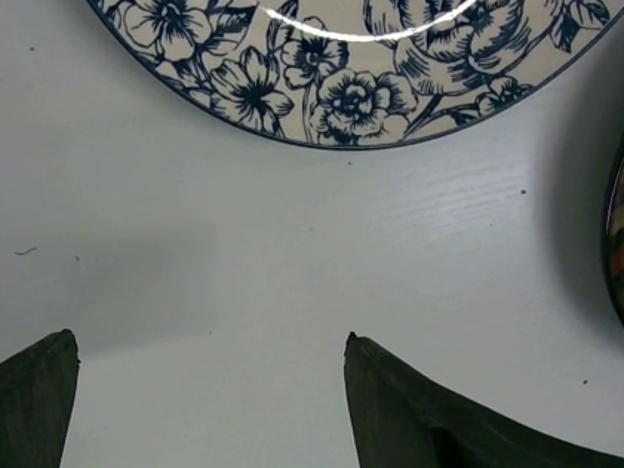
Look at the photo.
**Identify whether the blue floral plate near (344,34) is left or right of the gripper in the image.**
Right

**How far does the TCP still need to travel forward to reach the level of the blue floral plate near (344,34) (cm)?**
11.5 centimeters

